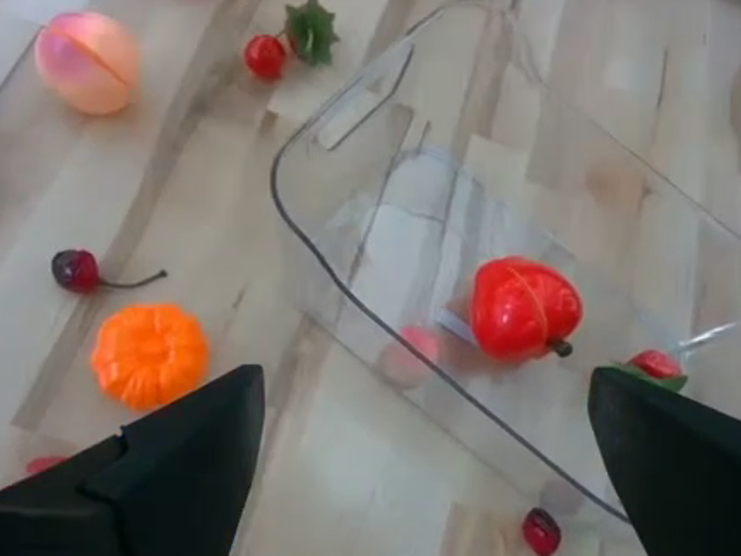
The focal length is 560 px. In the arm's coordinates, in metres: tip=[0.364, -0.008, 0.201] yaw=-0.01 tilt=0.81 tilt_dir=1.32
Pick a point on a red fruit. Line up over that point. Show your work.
Red fruit: at (524, 308)
Spot straight below the gripper: (310, 488)
Gap right in the image: about 0.098 m
Gap up in the image: about 0.084 m
Image right, in the arm's axes = (cos(yaw), sin(yaw)) = (cos(-0.01), sin(-0.01)) = (1.000, -0.010)
Image up, in the arm's axes = (-sin(yaw), cos(yaw)) = (0.010, 1.000)
Move = gap right * image right + gap up * image up = 0.098 * (1.000, -0.010) + 0.084 * (0.010, 1.000) = (0.099, 0.083) m
Goal = tip + move = (0.364, -0.008) + (0.099, 0.083) = (0.463, 0.075) m
Distance to move = sqrt(0.099^2 + 0.083^2) = 0.129 m
Lined up to begin with (within 0.02 m)? 0.129 >= 0.02, so no
